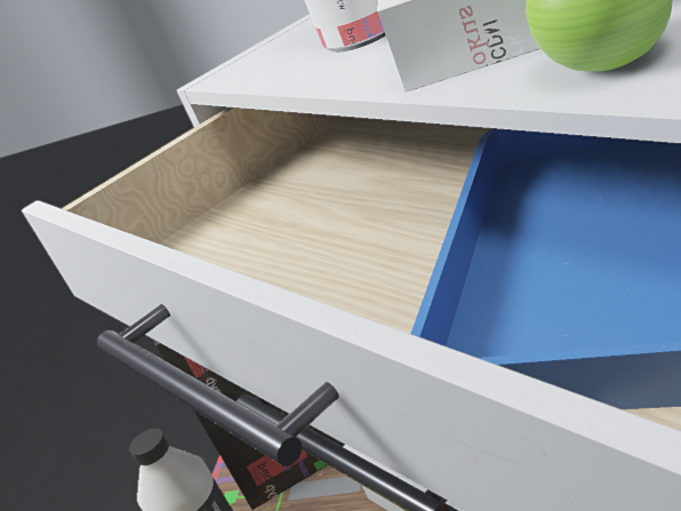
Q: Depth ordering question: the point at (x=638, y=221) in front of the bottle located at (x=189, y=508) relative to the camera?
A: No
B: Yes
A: B
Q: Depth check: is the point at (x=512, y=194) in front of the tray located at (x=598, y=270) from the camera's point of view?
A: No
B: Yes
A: A
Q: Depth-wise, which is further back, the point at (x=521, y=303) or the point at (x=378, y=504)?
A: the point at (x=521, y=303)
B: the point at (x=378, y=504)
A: B
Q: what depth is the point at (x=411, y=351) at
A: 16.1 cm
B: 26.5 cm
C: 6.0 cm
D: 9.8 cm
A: B
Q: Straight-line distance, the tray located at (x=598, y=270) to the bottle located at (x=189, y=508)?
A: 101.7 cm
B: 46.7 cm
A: B
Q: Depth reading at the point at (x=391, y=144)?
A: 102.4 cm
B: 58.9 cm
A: B
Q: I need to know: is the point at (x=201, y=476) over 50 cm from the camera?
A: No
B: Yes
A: B
